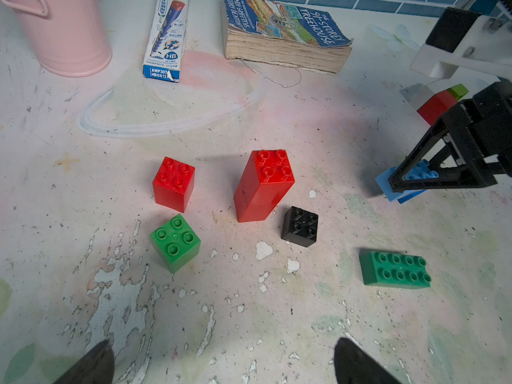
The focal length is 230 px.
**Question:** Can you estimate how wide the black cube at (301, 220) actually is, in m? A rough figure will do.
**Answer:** approx. 0.04 metres

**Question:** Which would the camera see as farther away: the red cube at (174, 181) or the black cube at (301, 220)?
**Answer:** the black cube

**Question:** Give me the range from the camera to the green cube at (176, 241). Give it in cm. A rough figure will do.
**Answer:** approx. 19 centimetres

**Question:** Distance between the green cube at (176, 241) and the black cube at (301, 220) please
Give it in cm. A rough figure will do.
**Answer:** approx. 13 centimetres

